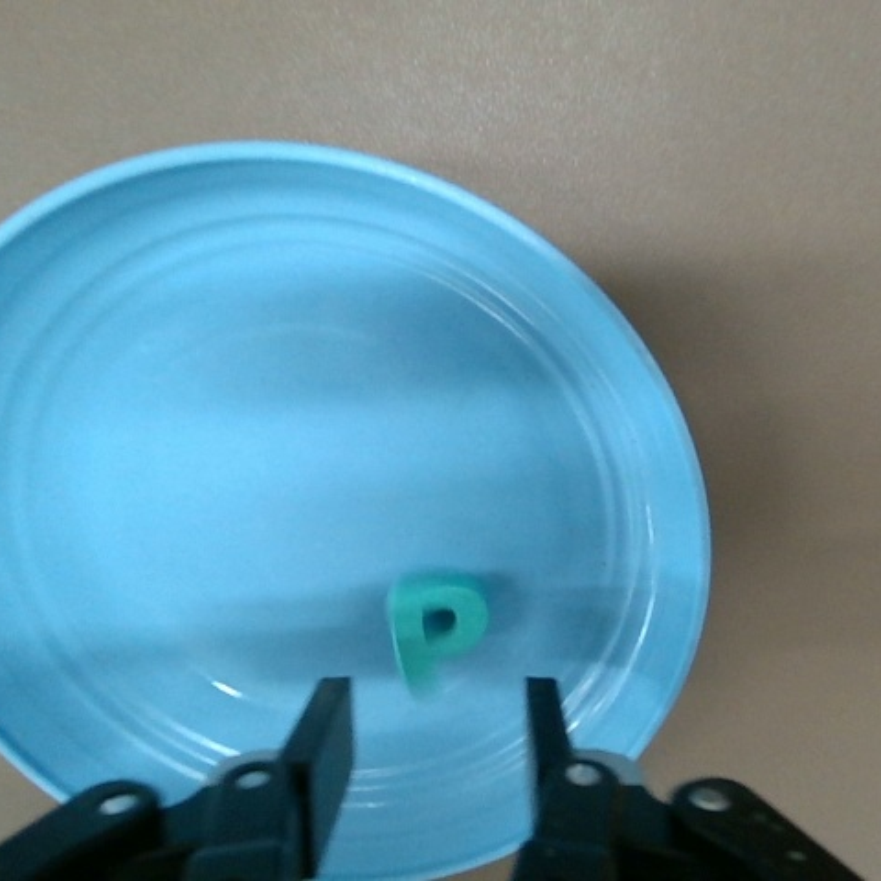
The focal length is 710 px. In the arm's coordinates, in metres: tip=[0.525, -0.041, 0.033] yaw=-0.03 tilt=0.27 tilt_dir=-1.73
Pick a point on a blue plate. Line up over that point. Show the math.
Blue plate: pixel (237, 386)
Spot straight below the gripper: (446, 640)
Offset right in the image ≈ -0.050 m
Offset up in the image ≈ 0.070 m
Image right, in the arm's axes = (cos(yaw), sin(yaw)) = (cos(-0.03), sin(-0.03)) = (1.000, -0.030)
Image up, in the arm's axes = (-sin(yaw), cos(yaw)) = (0.030, 1.000)
Move = offset right * image right + offset up * image up = -0.050 * (1.000, -0.030) + 0.070 * (0.030, 1.000) = (-0.048, 0.072) m
Goal = tip + move = (0.525, -0.041) + (-0.048, 0.072) = (0.477, 0.031) m
Distance to move = sqrt((-0.048)^2 + 0.072^2) = 0.087 m
Already lined up (within 0.02 m)? 0.087 >= 0.02, so no
